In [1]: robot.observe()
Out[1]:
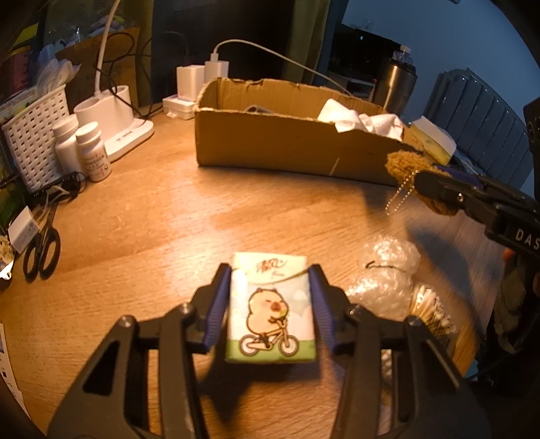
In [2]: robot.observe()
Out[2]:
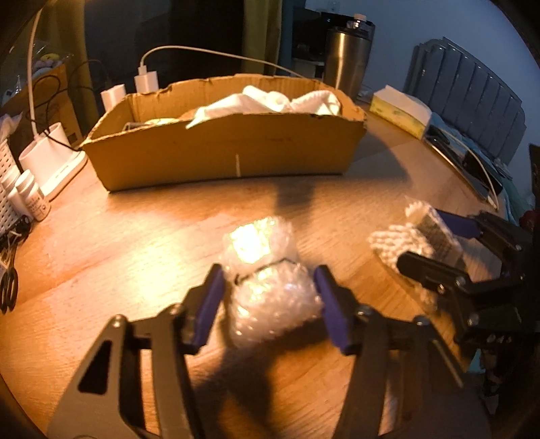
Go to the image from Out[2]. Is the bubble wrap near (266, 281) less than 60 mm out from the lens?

No

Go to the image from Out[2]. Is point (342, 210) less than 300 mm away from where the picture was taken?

Yes

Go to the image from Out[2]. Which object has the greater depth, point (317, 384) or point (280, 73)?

Point (280, 73)

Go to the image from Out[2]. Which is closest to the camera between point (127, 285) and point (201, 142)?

Point (127, 285)

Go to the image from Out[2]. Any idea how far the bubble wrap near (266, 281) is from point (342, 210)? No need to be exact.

107 mm

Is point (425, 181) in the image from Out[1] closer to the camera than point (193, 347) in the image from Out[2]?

No

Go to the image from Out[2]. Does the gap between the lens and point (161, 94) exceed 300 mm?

No

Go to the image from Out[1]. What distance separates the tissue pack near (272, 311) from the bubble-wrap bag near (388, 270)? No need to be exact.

77 mm

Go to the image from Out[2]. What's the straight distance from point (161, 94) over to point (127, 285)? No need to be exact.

227 mm

